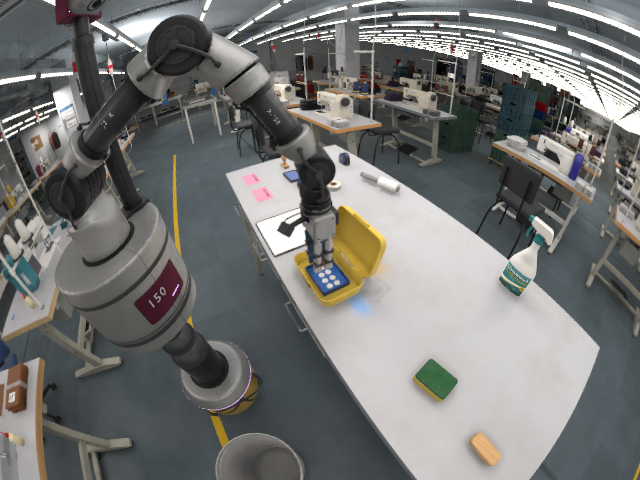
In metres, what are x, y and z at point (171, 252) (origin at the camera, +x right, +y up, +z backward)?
(-0.364, -0.031, -0.552)

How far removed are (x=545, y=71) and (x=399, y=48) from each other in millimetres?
9821

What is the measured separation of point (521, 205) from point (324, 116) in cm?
215.3

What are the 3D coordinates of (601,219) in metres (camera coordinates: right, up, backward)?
(4.569, 0.333, -2.300)

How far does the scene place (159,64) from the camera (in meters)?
0.255

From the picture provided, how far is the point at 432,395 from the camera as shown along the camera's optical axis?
472mm

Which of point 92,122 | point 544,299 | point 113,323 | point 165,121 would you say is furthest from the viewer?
point 165,121

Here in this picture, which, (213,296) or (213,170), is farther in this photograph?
(213,170)

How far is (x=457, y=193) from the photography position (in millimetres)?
2738

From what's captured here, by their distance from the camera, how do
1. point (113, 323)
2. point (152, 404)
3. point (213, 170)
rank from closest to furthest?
1. point (113, 323)
2. point (152, 404)
3. point (213, 170)

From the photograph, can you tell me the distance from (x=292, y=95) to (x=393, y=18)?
6.875 m

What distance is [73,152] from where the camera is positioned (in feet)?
0.906

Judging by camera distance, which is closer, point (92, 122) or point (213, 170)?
point (92, 122)

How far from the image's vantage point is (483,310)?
0.642 metres

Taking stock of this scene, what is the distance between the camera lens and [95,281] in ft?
1.200

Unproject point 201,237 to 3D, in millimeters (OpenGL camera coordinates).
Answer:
(-1152, 24, -2302)

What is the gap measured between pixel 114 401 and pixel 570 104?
15.740m

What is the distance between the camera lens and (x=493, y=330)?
0.587 metres

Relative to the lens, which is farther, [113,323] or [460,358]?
[460,358]

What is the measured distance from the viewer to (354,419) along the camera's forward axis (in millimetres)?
1112

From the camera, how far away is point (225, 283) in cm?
186.5

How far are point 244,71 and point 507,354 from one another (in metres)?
0.876

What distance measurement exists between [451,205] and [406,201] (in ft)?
5.971
